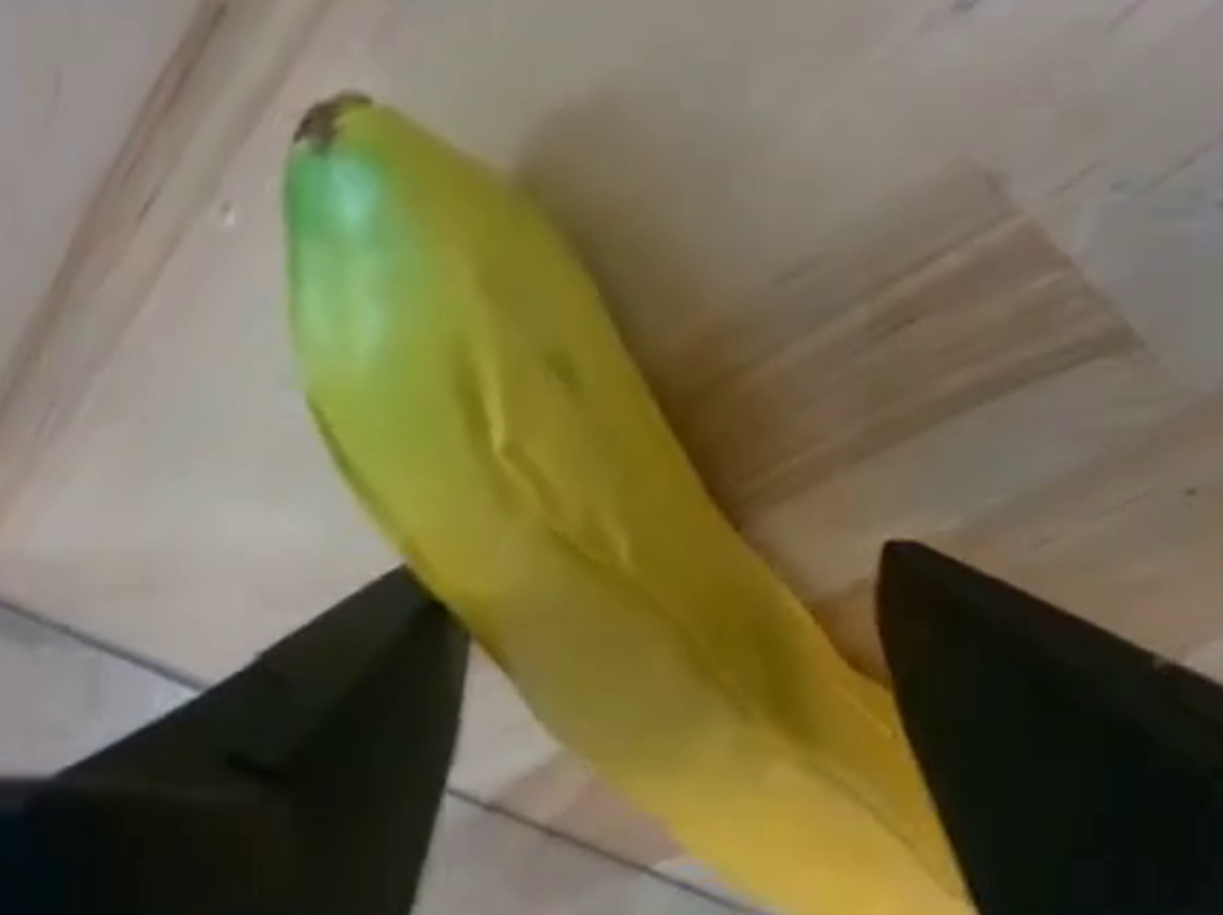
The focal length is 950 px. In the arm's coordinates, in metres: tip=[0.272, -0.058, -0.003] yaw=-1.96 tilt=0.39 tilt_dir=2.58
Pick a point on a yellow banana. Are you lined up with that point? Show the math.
Yellow banana: at (529, 488)
Spot straight below the gripper: (682, 577)
Offset right in the picture: about -0.015 m
Offset up in the picture: about 0.024 m
Picture right, in the arm's axes = (cos(yaw), sin(yaw)) = (cos(-1.96), sin(-1.96)) = (-0.379, -0.925)
Picture up, in the arm's axes = (-sin(yaw), cos(yaw)) = (0.925, -0.379)
Move = offset right * picture right + offset up * picture up = -0.015 * (-0.379, -0.925) + 0.024 * (0.925, -0.379) = (0.028, 0.005) m
New position = tip + move = (0.272, -0.058) + (0.028, 0.005) = (0.300, -0.053) m
Length of the move = sqrt(0.028^2 + 0.005^2) = 0.028 m
Lined up (within 0.02 m)? 0.028 >= 0.02, so no
